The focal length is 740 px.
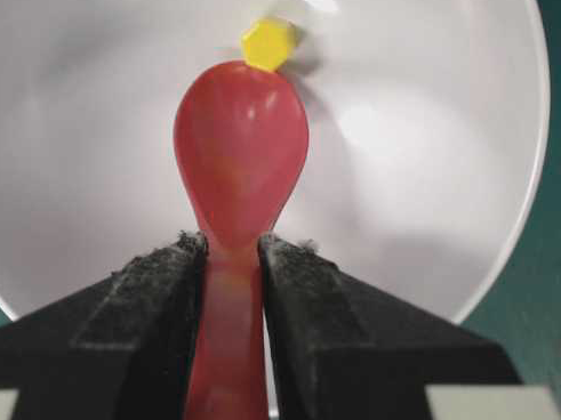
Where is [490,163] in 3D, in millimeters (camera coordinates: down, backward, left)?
(-12, -188, -52)

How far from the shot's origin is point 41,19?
20.6cm

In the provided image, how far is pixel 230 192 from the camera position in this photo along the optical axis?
0.17 m

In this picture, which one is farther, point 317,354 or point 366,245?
point 366,245

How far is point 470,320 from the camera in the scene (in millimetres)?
250

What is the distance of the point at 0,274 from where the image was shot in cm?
19.3

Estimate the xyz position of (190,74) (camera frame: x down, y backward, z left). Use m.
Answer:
(-0.042, -0.232, 0.028)

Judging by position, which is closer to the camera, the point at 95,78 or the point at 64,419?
the point at 64,419

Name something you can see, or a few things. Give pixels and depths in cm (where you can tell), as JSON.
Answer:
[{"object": "plain white bowl", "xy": [57, 74], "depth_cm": 21.7}, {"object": "pink-red spoon", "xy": [240, 160]}, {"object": "yellow block", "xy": [267, 46], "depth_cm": 21.8}]

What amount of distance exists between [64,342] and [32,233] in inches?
5.05

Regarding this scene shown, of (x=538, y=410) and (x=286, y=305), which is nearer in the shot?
(x=538, y=410)

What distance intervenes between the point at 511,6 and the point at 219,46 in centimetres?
9.0

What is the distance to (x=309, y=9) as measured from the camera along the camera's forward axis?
0.23 m

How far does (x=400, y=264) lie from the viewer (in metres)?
0.20

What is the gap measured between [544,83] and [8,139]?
0.463ft

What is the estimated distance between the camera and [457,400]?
0.251ft

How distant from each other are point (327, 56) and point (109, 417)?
0.17m

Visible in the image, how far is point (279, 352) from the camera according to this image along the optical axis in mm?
119
